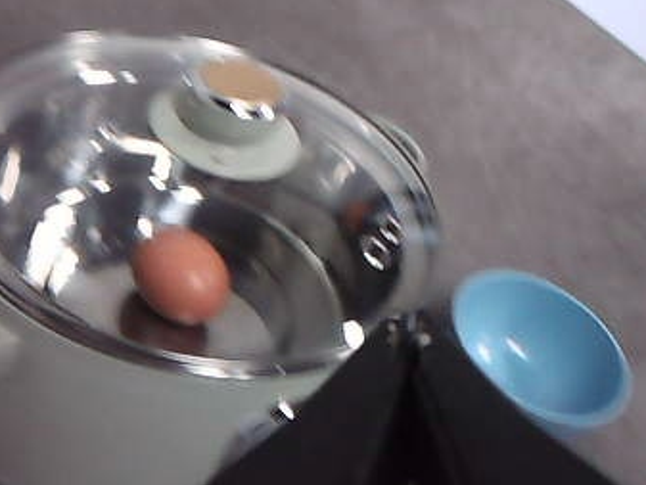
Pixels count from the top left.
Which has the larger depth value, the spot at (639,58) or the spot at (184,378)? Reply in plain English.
Given the spot at (639,58) and the spot at (184,378), the farther one from the lens is the spot at (639,58).
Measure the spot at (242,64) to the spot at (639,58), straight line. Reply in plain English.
Going straight from the spot at (242,64) to the spot at (639,58) covers 82.9 cm.
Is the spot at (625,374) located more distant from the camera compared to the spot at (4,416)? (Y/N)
Y
